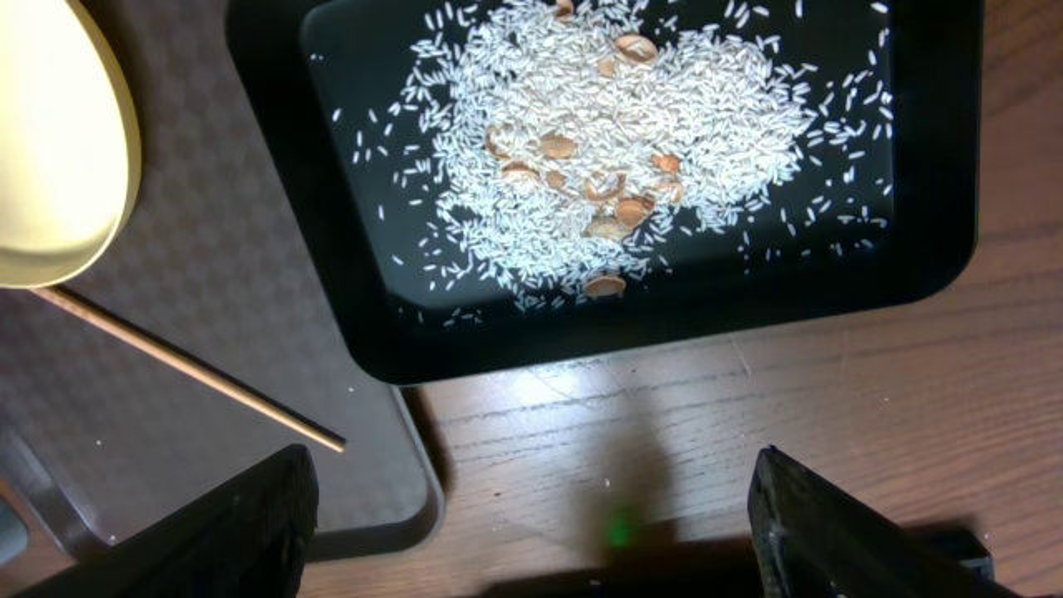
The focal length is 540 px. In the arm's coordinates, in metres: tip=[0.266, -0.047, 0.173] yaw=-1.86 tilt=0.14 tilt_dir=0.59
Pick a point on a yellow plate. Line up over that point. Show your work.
Yellow plate: at (68, 115)
Going straight down, the gripper lands at: (568, 244)
Offset right in the image ≈ -0.260 m
Offset up in the image ≈ 0.060 m
Image right, in the arm's axes = (cos(yaw), sin(yaw)) = (cos(-1.86), sin(-1.86)) = (-0.285, -0.958)
Image up, in the arm's axes = (-sin(yaw), cos(yaw)) = (0.958, -0.285)
Move = offset right * image right + offset up * image up = -0.260 * (-0.285, -0.958) + 0.060 * (0.958, -0.285) = (0.132, 0.232) m
Target = tip + move = (0.266, -0.047) + (0.132, 0.232) = (0.398, 0.185) m
Distance to move = sqrt(0.132^2 + 0.232^2) = 0.267 m
Lined up already (within 0.02 m)? 0.267 >= 0.02, so no
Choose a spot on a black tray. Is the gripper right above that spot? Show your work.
Black tray: at (728, 293)
Going straight down, the gripper lands at: (568, 244)
Offset right in the image ≈ 0.078 m
Offset up in the image ≈ -0.021 m
Image right, in the arm's axes = (cos(yaw), sin(yaw)) = (cos(-1.86), sin(-1.86)) = (-0.285, -0.958)
Image up, in the arm's axes = (-sin(yaw), cos(yaw)) = (0.958, -0.285)
Move = offset right * image right + offset up * image up = 0.078 * (-0.285, -0.958) + (-0.021) * (0.958, -0.285) = (-0.042, -0.069) m
Target = tip + move = (0.266, -0.047) + (-0.042, -0.069) = (0.224, -0.116) m
Distance to move = sqrt((-0.042)^2 + (-0.069)^2) = 0.081 m
Lined up (within 0.02 m)? 0.081 >= 0.02, so no
